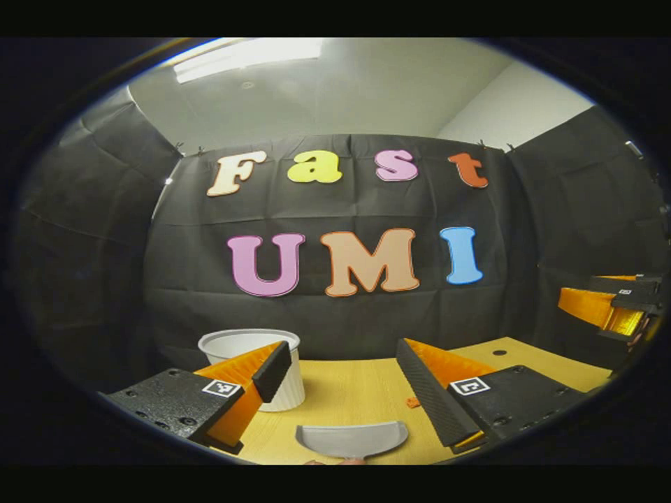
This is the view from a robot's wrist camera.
| the surface at x=468, y=382 z-depth | 60 millimeters |
| the surface at x=263, y=362 camera distance | 104 millimeters |
| farther target (the surface at x=462, y=195, the surface at x=435, y=394) | The surface at x=462, y=195 |
| camera range to the surface at x=285, y=240 | 763 millimeters |
| distance from camera to the surface at x=186, y=327 | 744 millimeters |
| the surface at x=186, y=327 / the surface at x=435, y=394 distance | 1008 millimeters |
